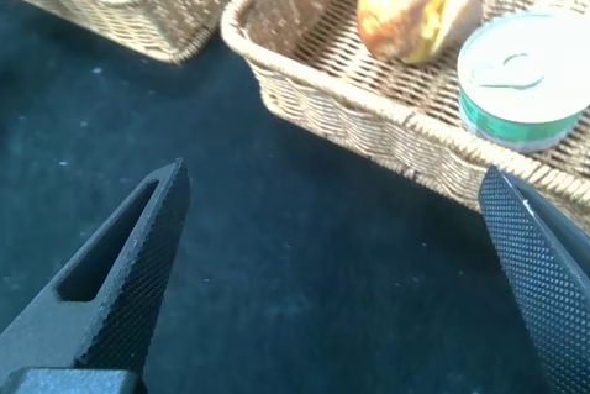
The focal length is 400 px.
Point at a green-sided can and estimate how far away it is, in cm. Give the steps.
Pixel: (533, 58)
Opposite edges: (534, 11), (534, 151)
Size in the image = 151 - 11 = 140 px
Physical size ≈ 7.1 cm
Depth = focal length * physical size / size in the image = 400 * 7.1 / 140 = 20.3 cm
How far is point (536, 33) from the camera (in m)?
0.200
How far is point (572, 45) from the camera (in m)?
0.192
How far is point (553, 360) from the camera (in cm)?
8.7
